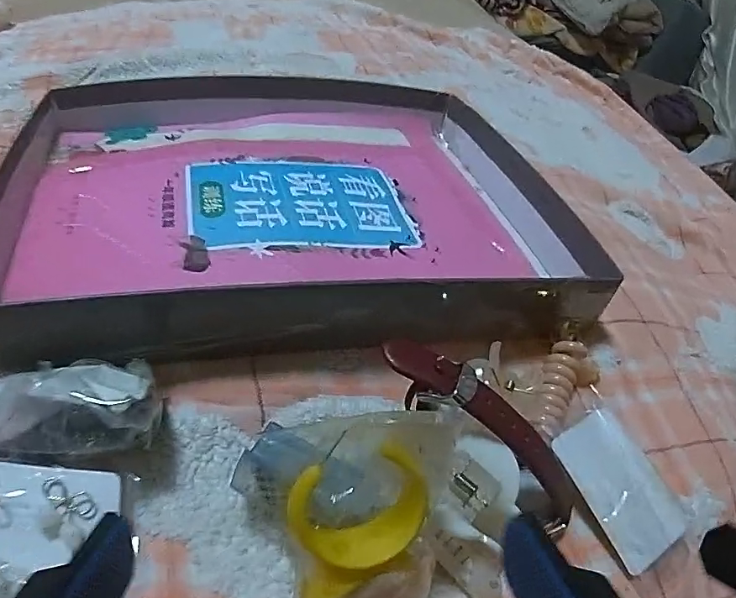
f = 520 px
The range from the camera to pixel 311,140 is 35 centimetres.
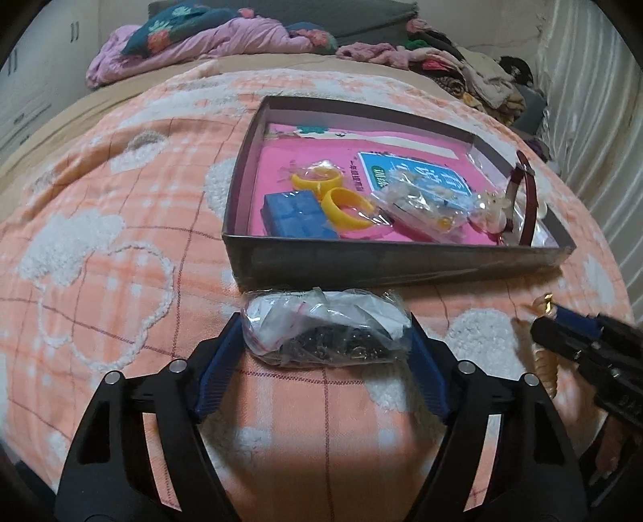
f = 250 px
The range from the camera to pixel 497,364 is 12 centimetres.
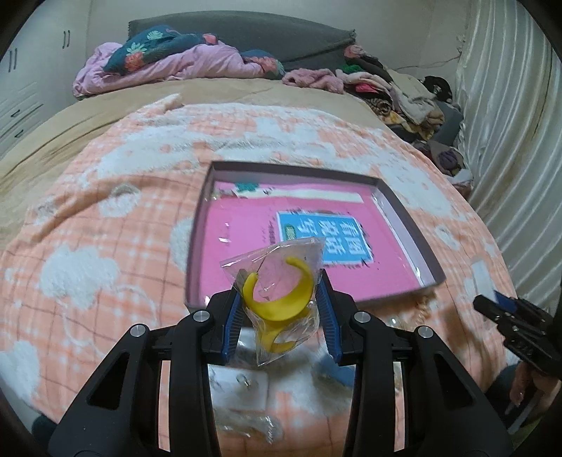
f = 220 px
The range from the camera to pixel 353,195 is 37 centimetres.
